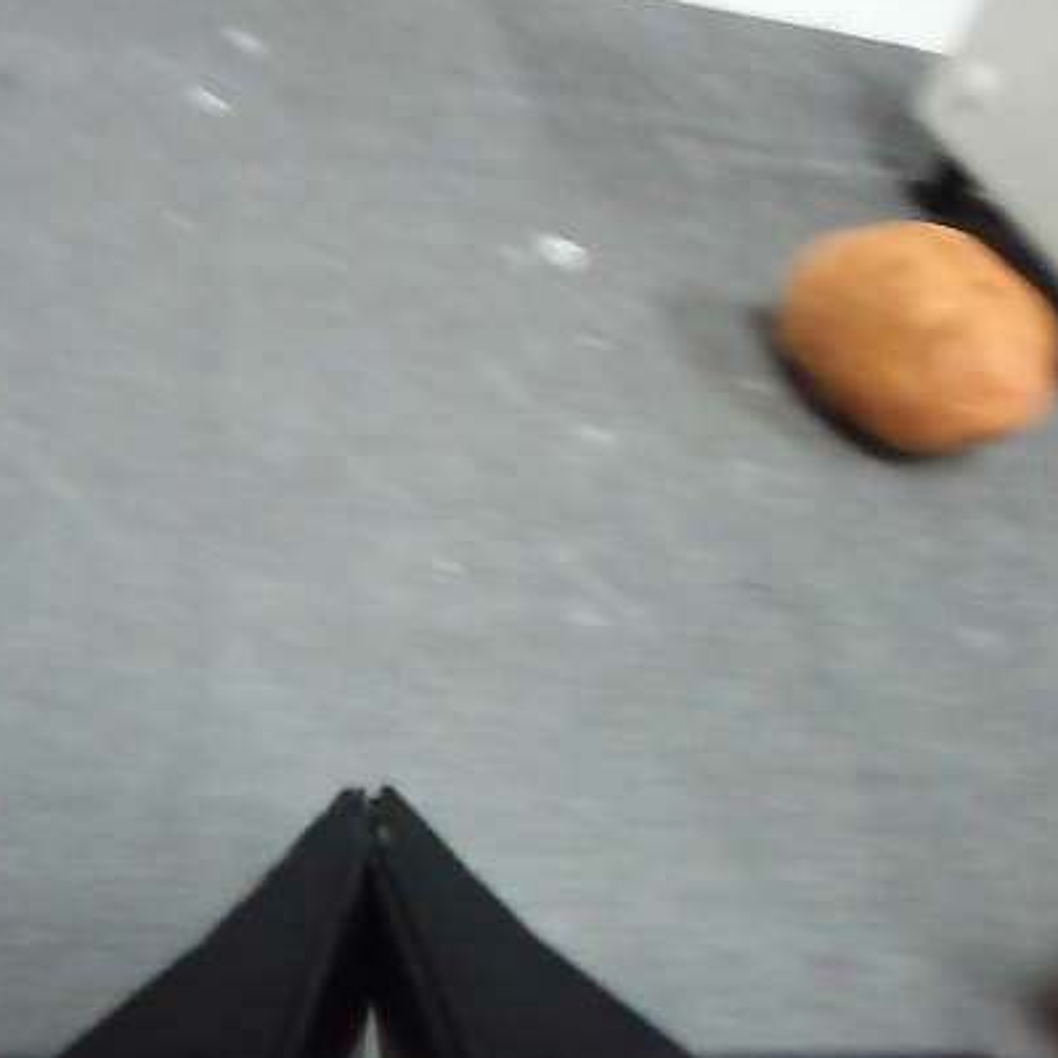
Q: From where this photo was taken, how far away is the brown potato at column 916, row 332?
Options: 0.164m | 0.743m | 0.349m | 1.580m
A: 0.349m
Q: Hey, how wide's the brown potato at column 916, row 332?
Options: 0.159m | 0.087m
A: 0.087m
